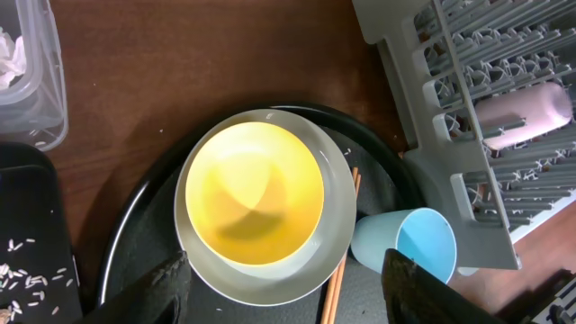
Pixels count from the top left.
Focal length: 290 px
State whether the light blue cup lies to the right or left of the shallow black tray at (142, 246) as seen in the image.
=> right
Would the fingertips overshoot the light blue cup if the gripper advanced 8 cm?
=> no
